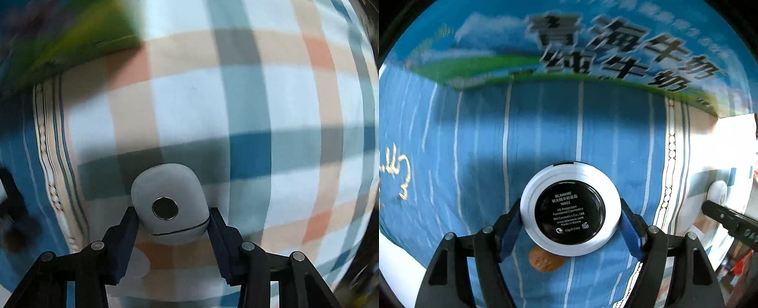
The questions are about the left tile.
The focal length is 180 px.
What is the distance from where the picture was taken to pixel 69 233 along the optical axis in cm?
12.8

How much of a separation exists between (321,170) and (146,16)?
0.177 m

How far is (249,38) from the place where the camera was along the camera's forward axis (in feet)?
0.331

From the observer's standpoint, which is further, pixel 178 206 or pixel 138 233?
pixel 138 233

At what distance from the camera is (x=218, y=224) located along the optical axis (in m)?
0.097

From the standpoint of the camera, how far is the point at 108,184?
12.0 cm

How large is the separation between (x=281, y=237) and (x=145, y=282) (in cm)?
13.3

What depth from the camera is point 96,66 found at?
105 millimetres

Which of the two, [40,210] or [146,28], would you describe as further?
[40,210]

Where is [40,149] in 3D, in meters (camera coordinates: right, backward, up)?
(-0.128, -0.115, 0.007)

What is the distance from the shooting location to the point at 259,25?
0.098 m

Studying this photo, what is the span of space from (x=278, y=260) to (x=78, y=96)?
0.163 m

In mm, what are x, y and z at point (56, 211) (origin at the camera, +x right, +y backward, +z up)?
(-123, -124, -52)

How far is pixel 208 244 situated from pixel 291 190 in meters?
0.077

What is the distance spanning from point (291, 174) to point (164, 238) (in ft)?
0.331

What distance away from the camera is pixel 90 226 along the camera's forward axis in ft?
0.415

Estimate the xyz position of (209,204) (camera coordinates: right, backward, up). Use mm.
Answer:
(14, -120, -35)

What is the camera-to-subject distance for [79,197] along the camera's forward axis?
12.2 centimetres

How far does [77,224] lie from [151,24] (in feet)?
0.573

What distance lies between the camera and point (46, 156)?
116mm
